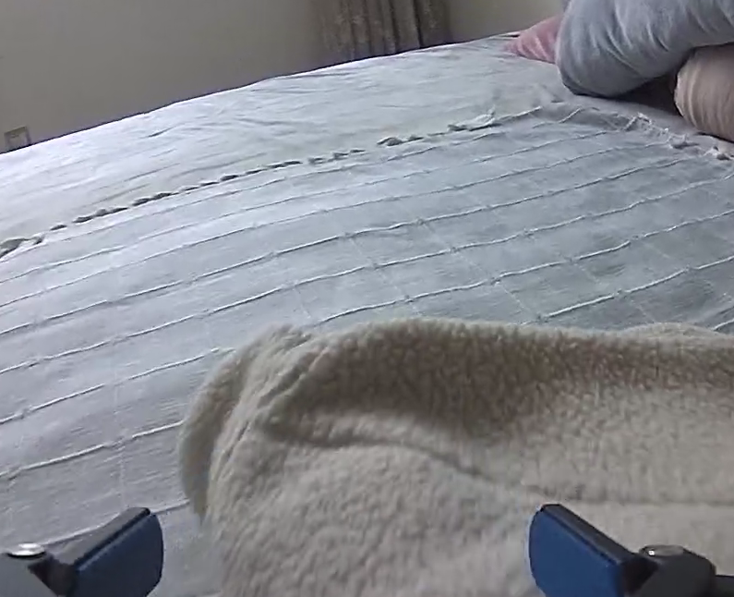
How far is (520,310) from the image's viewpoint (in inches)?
18.50

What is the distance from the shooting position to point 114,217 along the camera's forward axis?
0.76m

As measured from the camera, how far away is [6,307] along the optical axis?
22.87 inches

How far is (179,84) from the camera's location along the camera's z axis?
2272 mm

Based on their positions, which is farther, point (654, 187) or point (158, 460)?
point (654, 187)

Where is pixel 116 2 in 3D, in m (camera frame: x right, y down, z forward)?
(-0.846, -1.035, 2.091)

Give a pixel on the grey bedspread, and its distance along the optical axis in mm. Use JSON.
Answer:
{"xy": [173, 285], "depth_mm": 573}

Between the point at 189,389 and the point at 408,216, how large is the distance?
0.989 feet

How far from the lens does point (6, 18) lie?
1.95m

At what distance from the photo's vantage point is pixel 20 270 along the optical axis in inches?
25.98

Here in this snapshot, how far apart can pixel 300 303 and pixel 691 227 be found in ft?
1.14

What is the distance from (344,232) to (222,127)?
545 mm

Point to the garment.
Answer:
[543, 470]

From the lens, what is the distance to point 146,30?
2.16 meters

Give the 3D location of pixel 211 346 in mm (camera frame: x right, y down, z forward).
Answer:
(-110, 33, 475)

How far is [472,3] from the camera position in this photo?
90.92 inches

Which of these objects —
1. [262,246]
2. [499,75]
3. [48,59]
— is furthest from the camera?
[48,59]

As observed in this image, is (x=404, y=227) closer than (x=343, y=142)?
Yes

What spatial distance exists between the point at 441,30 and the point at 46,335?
2.28 meters
